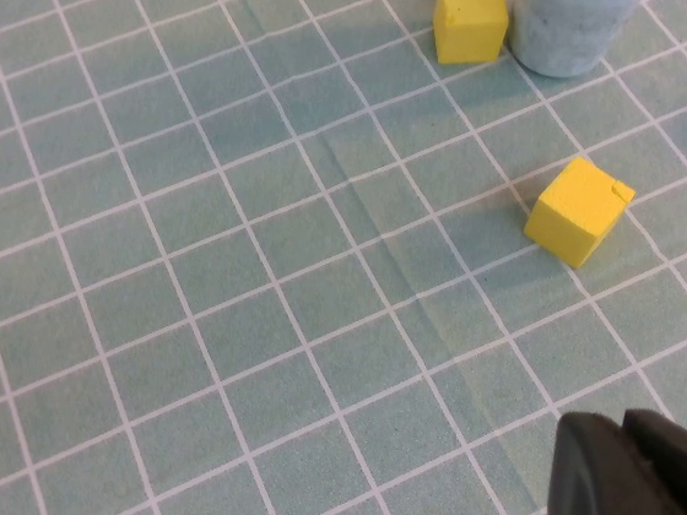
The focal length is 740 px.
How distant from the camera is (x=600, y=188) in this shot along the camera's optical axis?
385 mm

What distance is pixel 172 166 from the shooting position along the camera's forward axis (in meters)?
0.437

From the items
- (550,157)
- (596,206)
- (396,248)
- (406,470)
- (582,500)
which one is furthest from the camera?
(550,157)

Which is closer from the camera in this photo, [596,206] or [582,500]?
[582,500]

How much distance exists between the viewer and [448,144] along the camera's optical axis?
44.3 cm

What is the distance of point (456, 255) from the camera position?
40.9 centimetres

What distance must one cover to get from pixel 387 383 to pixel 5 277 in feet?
0.700

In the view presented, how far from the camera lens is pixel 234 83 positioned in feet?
1.526

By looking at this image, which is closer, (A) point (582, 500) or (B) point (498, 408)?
(A) point (582, 500)

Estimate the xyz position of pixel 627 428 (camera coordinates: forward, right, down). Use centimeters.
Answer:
(10.8, 4.0, 2.4)

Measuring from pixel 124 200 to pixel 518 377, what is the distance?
0.779 ft

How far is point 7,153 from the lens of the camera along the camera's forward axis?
44.2 cm

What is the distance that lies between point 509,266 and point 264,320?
0.444 ft

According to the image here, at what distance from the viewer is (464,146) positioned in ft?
1.451

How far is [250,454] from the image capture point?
0.359 metres

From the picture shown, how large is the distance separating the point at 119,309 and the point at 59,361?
3.9 cm

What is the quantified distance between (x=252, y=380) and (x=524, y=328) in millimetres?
143

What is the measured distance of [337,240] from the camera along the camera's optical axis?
413 mm

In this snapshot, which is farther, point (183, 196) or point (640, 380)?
point (183, 196)

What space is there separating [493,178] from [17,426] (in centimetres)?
28.6

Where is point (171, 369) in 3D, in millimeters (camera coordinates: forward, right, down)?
(379, -88, 58)

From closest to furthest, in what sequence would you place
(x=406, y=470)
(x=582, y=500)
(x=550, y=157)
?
1. (x=582, y=500)
2. (x=406, y=470)
3. (x=550, y=157)

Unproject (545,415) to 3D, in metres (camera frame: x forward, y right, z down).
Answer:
(0.369, 0.099, 0.078)
